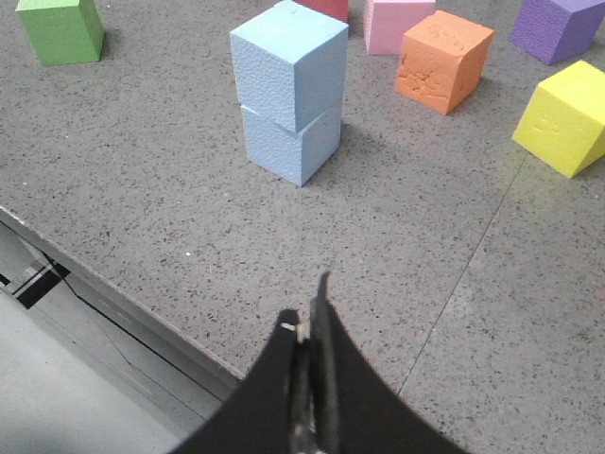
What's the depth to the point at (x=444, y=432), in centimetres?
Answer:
27.2 centimetres.
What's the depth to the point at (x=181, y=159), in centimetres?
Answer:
41.2 centimetres.
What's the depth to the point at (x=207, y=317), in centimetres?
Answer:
31.7 centimetres.
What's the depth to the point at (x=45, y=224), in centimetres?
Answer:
36.7 centimetres.
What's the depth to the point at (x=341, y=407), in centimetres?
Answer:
7.3 centimetres.
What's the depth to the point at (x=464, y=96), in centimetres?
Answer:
45.8 centimetres.
